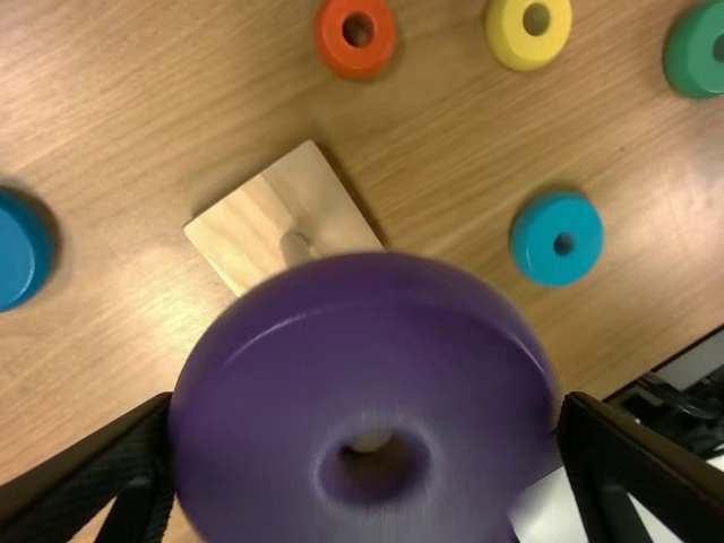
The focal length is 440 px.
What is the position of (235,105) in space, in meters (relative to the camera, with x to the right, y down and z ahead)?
(-0.071, -0.090, 0.241)

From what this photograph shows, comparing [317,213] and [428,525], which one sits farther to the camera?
[317,213]

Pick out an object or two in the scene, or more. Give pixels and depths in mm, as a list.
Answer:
- peg [295, 246]: 227 mm

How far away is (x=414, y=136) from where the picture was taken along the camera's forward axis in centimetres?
26.6

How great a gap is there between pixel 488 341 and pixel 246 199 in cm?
18.7

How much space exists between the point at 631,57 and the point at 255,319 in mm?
316

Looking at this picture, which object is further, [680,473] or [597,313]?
[597,313]

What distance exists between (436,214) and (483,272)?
5.4 cm

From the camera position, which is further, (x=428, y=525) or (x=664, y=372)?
(x=664, y=372)

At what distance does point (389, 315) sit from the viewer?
2.92 inches

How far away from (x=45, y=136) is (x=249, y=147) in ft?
0.336

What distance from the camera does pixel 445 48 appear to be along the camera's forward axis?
0.841ft

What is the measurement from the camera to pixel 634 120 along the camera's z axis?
11.56 inches

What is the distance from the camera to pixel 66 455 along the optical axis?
66 millimetres

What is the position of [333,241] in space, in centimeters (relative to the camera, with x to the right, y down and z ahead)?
(-1.9, -1.6, 25.3)

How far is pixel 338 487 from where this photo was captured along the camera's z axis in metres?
0.085

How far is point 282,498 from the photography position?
0.268 feet

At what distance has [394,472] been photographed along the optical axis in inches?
3.45
